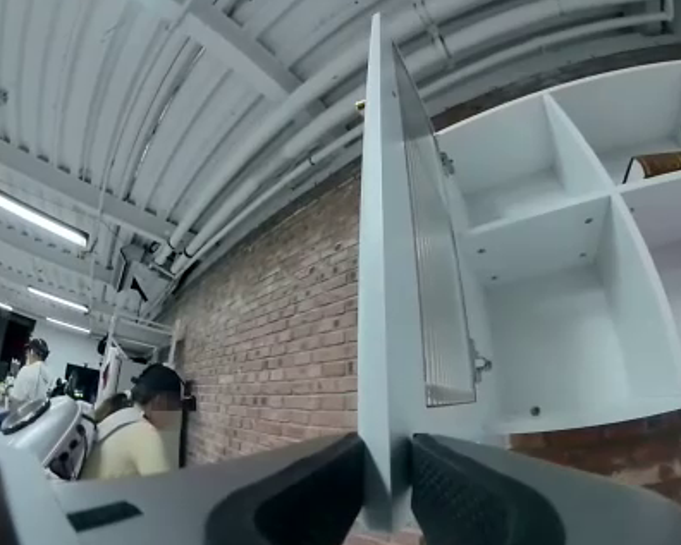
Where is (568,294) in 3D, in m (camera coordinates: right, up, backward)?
(0.484, -0.033, -0.425)

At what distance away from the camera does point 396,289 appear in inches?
4.89

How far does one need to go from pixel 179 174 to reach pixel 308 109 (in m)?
1.305

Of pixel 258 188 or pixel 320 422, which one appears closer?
pixel 320 422

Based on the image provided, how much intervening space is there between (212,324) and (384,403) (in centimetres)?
207.5

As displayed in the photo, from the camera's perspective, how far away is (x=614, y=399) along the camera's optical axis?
284mm

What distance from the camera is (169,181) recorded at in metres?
2.068

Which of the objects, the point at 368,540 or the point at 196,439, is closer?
the point at 368,540

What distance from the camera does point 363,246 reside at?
13.1 centimetres

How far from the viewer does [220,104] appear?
150.7 cm

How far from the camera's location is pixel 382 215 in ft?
0.438

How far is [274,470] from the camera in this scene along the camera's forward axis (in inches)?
2.50

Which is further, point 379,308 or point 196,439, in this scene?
point 196,439

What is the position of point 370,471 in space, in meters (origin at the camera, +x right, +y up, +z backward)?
(0.009, -0.081, -0.087)

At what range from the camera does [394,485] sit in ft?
0.272

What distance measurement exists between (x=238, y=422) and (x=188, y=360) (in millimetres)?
1129

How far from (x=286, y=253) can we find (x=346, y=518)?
4.738 feet

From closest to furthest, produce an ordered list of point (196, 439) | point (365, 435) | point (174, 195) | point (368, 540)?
1. point (365, 435)
2. point (368, 540)
3. point (196, 439)
4. point (174, 195)

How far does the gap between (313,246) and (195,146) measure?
4.344 feet

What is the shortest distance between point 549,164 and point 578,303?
399 mm

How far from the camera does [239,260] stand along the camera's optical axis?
1.948 meters

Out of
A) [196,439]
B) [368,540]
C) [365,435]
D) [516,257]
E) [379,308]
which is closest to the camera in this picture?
[365,435]

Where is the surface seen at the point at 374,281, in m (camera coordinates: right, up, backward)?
(0.016, -0.004, -0.121)
